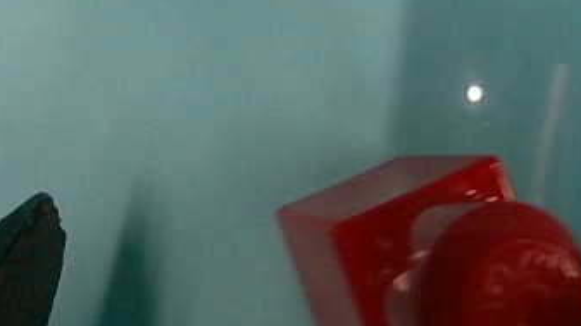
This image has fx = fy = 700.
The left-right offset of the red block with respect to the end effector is 1.3cm right.
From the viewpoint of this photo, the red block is 8.8cm away.
